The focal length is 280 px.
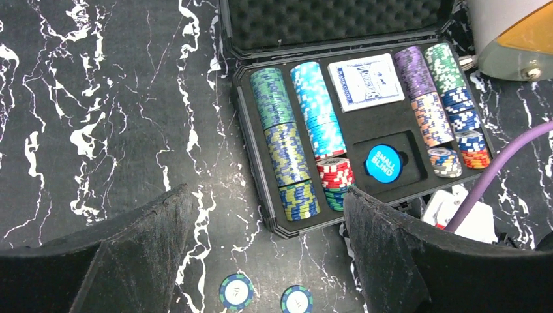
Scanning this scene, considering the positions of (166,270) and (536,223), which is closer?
(166,270)

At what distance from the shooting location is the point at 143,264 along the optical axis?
91 mm

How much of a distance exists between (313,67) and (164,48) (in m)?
0.200

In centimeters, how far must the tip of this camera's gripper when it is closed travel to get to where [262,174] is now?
16.5

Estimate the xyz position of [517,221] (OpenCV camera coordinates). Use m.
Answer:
(0.389, 0.098, 0.439)

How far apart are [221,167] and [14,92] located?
0.254 meters

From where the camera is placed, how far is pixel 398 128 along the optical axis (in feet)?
1.190

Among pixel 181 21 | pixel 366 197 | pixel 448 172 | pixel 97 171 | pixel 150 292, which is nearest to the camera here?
pixel 150 292

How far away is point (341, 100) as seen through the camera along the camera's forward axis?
1.140ft

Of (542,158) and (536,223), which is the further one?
(542,158)

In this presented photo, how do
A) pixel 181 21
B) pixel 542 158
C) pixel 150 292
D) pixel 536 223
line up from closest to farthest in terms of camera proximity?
pixel 150 292
pixel 181 21
pixel 536 223
pixel 542 158

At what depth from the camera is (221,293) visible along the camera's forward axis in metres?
0.328

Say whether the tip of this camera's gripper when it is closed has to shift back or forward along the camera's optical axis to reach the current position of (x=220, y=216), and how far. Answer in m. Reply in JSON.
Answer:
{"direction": "forward", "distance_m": 0.197}

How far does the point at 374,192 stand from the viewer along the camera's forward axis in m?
0.350

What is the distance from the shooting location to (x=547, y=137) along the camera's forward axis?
48.6cm

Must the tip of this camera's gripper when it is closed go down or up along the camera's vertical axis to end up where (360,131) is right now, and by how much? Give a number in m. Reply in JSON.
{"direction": "up", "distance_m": 0.052}

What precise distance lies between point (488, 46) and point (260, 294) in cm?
45.1

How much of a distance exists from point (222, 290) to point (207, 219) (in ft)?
0.277

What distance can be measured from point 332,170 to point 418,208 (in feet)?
0.578

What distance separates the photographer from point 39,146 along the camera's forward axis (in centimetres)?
31.8

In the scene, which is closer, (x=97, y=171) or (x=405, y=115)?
(x=97, y=171)

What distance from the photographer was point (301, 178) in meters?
0.306

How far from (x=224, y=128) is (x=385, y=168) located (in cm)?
21.5

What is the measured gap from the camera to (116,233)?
0.270ft

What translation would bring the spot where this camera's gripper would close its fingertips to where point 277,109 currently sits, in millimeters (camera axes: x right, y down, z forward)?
(9, -73, 168)

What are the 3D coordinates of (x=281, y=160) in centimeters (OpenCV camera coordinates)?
(1.1, 0.1, 31.0)

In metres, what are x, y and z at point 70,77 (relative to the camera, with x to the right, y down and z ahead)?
(-0.245, -0.099, 0.340)
